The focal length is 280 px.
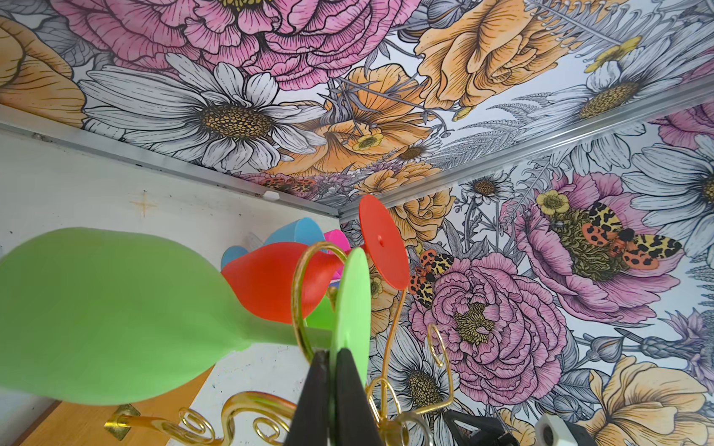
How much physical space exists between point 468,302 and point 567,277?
22.6 cm

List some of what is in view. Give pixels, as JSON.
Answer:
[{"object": "hanging green wine glass", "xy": [92, 312]}]

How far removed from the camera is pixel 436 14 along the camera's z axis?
32.4 cm

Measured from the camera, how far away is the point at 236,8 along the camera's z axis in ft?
0.836

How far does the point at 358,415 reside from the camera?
0.069m

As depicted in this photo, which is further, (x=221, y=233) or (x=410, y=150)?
(x=410, y=150)

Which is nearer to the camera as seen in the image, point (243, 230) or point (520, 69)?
point (520, 69)

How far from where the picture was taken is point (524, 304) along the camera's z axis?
2.440 ft

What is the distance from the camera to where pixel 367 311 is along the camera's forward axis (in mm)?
136

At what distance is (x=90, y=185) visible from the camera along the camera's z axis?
12.82 inches

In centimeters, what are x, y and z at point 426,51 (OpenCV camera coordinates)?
(9.1, -21.3, 37.4)

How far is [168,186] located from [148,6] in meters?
0.249

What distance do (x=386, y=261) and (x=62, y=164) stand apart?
1.281 ft

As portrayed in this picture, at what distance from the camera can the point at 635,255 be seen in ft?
2.187

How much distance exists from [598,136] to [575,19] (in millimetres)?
422

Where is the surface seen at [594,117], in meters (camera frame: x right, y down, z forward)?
(0.542, -0.228, 0.689)

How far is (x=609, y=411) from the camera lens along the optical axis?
0.666m

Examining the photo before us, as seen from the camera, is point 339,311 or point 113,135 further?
point 113,135
